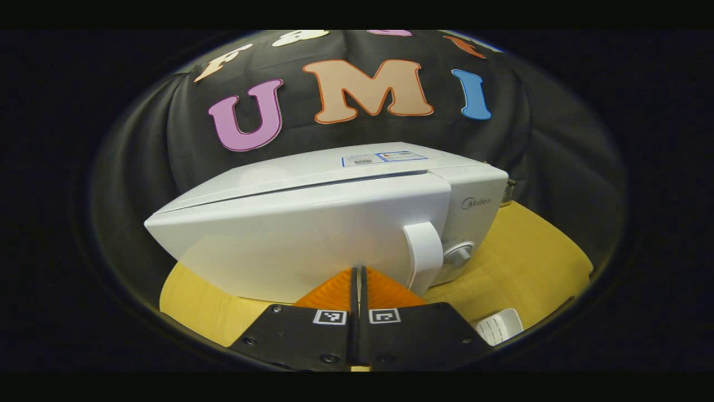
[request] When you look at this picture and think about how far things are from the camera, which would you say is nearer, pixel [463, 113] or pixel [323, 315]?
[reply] pixel [323, 315]
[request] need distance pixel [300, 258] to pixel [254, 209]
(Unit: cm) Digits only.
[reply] 5.5
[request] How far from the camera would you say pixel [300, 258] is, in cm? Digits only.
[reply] 12.6
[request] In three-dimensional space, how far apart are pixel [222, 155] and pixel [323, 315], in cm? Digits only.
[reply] 64.8
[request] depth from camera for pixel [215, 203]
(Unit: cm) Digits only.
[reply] 11.6
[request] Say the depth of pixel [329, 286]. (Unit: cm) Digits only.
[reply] 10.8
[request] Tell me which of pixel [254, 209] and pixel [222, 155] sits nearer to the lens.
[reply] pixel [254, 209]
